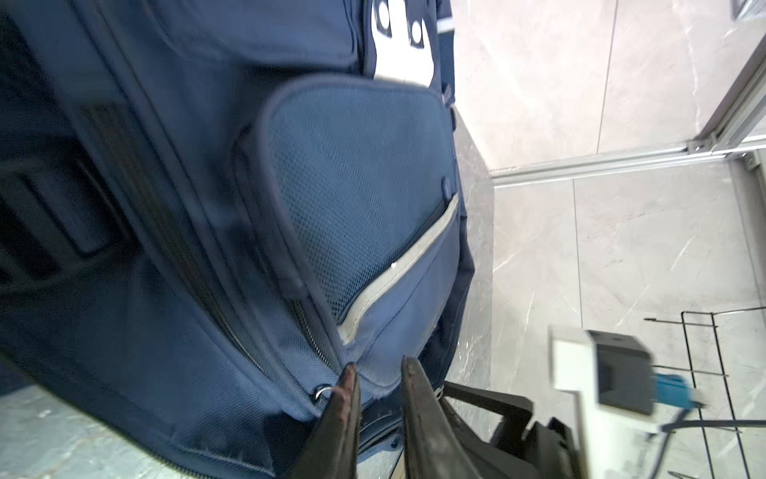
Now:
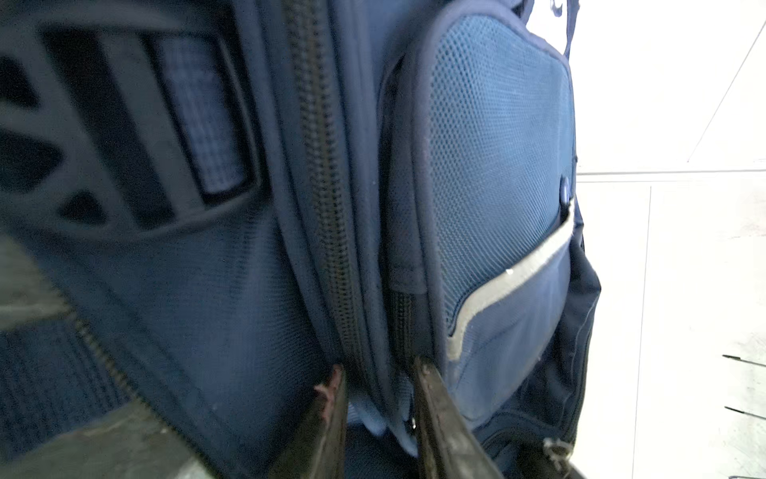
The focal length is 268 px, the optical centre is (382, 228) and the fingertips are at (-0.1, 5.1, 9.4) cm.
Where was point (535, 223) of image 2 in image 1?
[414, 220]
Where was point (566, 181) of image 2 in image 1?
[446, 181]
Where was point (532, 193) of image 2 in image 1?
[407, 199]
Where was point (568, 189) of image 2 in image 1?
[450, 187]
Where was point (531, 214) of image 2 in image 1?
[408, 214]
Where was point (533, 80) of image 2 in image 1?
[387, 117]
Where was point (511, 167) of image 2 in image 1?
[377, 185]
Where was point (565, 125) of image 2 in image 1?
[437, 137]
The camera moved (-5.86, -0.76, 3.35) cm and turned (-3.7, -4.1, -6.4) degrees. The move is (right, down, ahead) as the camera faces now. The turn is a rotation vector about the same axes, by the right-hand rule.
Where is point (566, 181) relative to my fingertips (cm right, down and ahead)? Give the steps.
Same point in image 1: (446, 181)
Lens distortion: small
Without the rotation = (446, 181) rotated by (3.7, 4.1, 6.4) degrees = (474, 171)
Disparity in x = 474 − 566 = -92 px
Pixels from centre = 474 − 382 = 92 px
Depth = (focal length × move right − pixels from centre × move ahead) ÷ disparity = (268 × (-5.86) − 92 × 3.35) ÷ (-92) = (-1570.48 − 308.2) ÷ (-92) = -1878.68 ÷ (-92) = 20.4 cm
Right of the camera ≈ 14.0 cm
Down from the camera ≈ -3.3 cm
Offset = (right, down, depth) − fingertips = (14.0, -3.3, 20.4) − (-0.1, 5.1, 9.4) = (14.1, -8.4, 11.0) cm
Would closing now pinch that exact spot? no
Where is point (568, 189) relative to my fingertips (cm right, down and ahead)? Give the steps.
Same point in image 1: (450, 187)
Lens distortion: small
Without the rotation = (450, 187) rotated by (3.7, 4.1, 6.4) degrees = (477, 177)
Disparity in x = 477 − 568 = -91 px
Pixels from centre = 477 − 382 = 95 px
Depth = (focal length × move right − pixels from centre × move ahead) ÷ disparity = (268 × (-5.86) − 95 × 3.35) ÷ (-91) = (-1570.48 − 318.25) ÷ (-91) = -1888.73 ÷ (-91) = 20.8 cm
Right of the camera ≈ 14.5 cm
Down from the camera ≈ -2.8 cm
Offset = (right, down, depth) − fingertips = (14.5, -2.8, 20.8) − (-0.1, 5.1, 9.4) = (14.6, -7.9, 11.4) cm
Would closing now pinch that exact spot? no
